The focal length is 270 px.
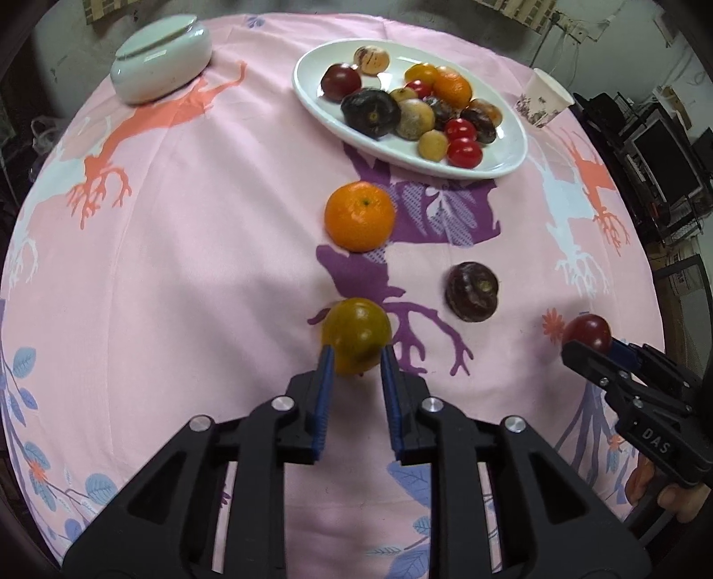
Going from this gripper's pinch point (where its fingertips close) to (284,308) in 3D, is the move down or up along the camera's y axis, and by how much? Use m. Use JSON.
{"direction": "up", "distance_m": 0.020}

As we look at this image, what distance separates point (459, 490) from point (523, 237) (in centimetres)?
23.7

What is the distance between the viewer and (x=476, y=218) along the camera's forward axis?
21.2 centimetres

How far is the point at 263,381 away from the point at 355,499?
94 mm

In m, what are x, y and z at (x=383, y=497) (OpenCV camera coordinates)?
(0.017, 0.135, 0.133)

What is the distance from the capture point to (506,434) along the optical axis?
5.8 centimetres

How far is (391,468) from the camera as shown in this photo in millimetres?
141

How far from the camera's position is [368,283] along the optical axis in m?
0.176

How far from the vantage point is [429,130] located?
20.9cm

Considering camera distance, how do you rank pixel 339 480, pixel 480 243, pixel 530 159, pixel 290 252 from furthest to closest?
pixel 530 159, pixel 480 243, pixel 290 252, pixel 339 480

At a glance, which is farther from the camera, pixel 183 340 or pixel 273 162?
pixel 273 162

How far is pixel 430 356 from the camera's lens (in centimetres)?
16.8

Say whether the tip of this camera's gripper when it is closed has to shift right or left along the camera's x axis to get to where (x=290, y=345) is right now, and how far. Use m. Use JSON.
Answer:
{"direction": "left", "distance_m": 0.039}

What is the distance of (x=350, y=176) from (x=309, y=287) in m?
0.095

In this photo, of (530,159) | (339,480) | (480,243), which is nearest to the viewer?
(339,480)

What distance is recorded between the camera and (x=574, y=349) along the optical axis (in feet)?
0.429

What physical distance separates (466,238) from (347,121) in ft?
0.436

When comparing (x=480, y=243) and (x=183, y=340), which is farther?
(x=480, y=243)

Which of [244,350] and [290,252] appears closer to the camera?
[244,350]

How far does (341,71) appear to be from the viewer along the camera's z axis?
0.195 m

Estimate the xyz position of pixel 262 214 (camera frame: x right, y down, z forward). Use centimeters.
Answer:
(-6.5, -4.8, 17.7)

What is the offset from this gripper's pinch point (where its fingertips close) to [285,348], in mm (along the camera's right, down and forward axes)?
(-42, 4, 24)

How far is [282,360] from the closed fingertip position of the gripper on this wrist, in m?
0.049

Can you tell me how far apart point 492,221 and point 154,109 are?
1.225 feet

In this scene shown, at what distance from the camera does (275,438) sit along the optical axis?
2.43 inches

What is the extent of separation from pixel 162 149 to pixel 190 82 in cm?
13.0

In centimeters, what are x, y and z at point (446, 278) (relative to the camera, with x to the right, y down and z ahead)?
(6.4, -0.3, 18.8)
